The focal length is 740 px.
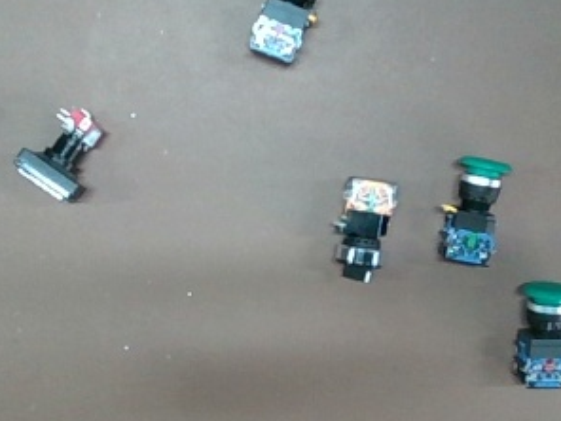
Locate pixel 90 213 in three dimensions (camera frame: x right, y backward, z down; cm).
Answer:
(-14.9, -56.7, 0.2)

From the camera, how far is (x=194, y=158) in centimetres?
56.5

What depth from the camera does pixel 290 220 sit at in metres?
0.572

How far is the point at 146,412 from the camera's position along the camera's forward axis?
583 mm

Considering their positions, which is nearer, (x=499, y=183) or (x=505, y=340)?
(x=499, y=183)

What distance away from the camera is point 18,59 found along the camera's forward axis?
554 millimetres

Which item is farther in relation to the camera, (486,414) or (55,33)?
(486,414)

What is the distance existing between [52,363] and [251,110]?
0.841 feet

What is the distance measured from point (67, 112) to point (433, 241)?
0.971 feet

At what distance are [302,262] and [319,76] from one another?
0.143 metres

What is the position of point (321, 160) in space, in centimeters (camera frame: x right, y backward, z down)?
(3.0, -56.8, -3.8)

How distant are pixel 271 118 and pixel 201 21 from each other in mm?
89

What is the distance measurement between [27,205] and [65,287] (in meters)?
0.071

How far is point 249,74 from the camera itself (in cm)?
56.0

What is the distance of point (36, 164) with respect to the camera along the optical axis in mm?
535

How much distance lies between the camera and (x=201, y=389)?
22.94 inches

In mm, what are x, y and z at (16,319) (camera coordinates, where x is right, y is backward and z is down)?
(-212, -573, 87)

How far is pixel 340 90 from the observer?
0.564 meters

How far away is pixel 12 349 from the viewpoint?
0.575 meters

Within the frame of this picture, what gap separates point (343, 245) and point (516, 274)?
139 mm
